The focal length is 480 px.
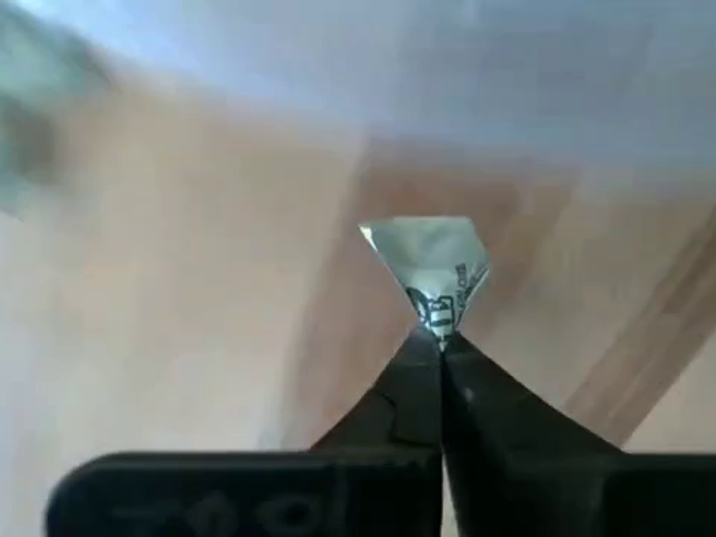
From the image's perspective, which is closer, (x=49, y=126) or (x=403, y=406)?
(x=403, y=406)

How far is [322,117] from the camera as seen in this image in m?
0.107

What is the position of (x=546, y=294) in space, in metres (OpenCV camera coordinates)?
(0.044, 0.006, 0.109)

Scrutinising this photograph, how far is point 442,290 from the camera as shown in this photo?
104 millimetres

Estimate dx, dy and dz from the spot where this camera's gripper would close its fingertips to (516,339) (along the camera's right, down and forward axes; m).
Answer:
(0.019, -0.003, 0.006)

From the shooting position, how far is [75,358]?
5.80 inches

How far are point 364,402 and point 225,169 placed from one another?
0.226ft

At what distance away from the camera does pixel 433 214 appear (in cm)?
10.8

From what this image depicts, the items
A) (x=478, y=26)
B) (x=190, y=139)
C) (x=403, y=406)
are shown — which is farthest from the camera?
(x=190, y=139)

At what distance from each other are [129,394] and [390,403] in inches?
4.19

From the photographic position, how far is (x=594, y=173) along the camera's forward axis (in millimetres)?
98

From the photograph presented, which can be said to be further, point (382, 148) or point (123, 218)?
point (123, 218)

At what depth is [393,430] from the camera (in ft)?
0.209

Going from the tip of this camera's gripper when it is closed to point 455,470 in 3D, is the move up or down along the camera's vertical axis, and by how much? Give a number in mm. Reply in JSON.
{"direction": "down", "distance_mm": 17}

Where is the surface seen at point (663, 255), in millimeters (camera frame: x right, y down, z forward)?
(67, -3, 100)

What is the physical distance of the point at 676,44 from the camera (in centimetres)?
8.7

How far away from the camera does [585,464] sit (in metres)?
0.039

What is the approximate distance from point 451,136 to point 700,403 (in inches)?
3.44

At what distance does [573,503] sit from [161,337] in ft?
0.397

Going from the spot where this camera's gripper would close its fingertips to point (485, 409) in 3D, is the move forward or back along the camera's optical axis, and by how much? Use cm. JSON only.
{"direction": "back", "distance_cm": 3.8}

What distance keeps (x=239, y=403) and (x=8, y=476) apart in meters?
0.098

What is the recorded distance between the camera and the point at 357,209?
11.2 cm

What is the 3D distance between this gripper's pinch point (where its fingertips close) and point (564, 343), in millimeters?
31

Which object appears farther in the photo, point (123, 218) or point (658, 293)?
point (123, 218)

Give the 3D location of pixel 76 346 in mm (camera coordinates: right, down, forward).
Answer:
(-81, 23, 146)

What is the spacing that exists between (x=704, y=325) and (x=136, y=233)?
13.9 centimetres

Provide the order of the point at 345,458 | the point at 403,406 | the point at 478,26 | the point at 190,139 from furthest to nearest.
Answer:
the point at 190,139 > the point at 478,26 > the point at 403,406 > the point at 345,458
